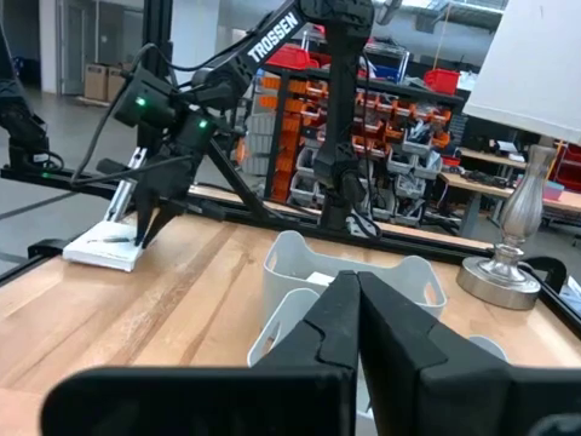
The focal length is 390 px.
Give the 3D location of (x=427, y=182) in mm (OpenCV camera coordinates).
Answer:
(784, -203, 2179)

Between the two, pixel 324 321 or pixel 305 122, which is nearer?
pixel 324 321

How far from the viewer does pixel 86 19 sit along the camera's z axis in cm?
503.2

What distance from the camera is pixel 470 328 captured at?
505 mm

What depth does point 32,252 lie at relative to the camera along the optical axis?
0.52 metres

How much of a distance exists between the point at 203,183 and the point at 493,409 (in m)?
0.90

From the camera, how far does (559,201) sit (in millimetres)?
2146

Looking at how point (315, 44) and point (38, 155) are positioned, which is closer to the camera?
point (38, 155)

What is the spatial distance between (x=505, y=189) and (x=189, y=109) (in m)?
2.19

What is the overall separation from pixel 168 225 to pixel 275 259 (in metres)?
0.28

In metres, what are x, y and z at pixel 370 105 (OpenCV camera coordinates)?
(0.440, -0.609, 2.104)

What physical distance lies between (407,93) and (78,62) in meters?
4.75

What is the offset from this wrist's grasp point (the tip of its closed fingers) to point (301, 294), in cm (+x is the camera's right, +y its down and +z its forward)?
(-0.6, 5.4, 26.4)

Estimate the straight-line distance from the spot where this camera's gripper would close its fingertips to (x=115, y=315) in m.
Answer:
0.38

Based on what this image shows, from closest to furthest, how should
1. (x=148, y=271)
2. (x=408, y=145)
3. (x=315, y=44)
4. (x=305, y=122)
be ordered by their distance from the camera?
(x=148, y=271), (x=408, y=145), (x=305, y=122), (x=315, y=44)

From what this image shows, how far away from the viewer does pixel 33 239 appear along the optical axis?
7.485 ft

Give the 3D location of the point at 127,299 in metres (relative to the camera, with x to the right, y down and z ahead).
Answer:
(-0.183, 0.092, 0.454)

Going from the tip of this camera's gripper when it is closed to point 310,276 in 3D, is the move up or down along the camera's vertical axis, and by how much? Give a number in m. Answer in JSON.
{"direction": "down", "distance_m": 0.058}

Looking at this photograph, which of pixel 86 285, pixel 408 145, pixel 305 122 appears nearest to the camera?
pixel 86 285

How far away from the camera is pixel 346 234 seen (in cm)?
73.0

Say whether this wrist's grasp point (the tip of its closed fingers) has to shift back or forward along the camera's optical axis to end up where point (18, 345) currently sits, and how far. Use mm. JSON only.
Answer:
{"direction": "forward", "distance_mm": 252}

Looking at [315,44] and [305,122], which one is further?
[315,44]

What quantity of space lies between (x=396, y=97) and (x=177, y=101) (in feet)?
5.87

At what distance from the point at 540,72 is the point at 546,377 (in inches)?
22.21

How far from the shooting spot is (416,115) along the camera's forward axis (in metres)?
2.08

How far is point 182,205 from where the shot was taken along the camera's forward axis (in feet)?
1.84

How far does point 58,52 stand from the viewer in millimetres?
5061
